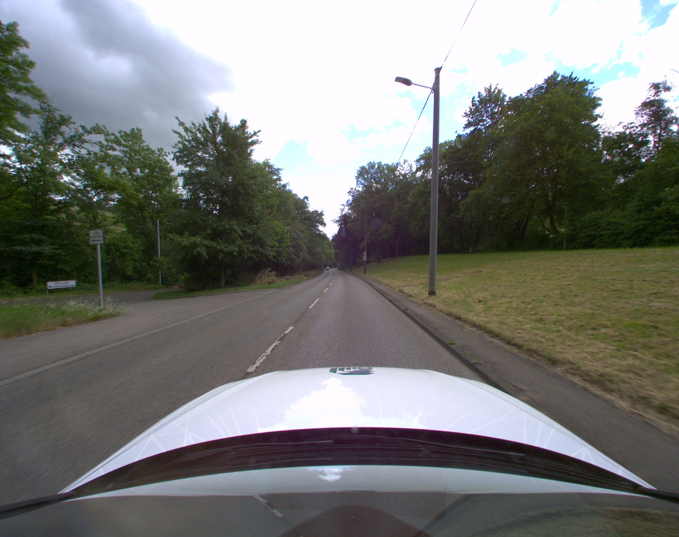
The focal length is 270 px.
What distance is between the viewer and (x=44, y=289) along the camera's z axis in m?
24.9

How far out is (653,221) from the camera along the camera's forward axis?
1514cm

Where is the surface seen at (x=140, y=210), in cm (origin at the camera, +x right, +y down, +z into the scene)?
(-2644, -759, 3624)

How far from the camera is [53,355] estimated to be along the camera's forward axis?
4977 mm

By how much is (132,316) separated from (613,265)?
1752 centimetres

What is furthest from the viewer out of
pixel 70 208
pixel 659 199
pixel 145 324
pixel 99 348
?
pixel 70 208

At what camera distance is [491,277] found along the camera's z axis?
12.7 metres

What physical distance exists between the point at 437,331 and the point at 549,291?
4962 millimetres

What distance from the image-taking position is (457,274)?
1693 cm

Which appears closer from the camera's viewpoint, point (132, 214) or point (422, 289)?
point (422, 289)

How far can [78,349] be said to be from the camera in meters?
5.28

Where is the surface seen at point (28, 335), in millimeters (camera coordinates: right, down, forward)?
(-7561, 1596, 6713)

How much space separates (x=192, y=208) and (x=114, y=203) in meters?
23.4

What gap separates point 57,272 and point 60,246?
8.41 feet

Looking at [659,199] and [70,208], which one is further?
[70,208]

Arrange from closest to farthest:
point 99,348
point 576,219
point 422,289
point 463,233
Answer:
point 99,348, point 422,289, point 576,219, point 463,233

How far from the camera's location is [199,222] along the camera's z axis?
1750cm

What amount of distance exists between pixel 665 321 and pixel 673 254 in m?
8.87

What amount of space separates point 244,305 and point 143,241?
1258 inches

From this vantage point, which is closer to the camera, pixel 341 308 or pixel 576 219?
pixel 341 308

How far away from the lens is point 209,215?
18701mm

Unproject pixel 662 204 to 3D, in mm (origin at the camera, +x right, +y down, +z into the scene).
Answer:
(18198, -3573, 14314)

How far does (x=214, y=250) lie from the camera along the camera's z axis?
1967cm
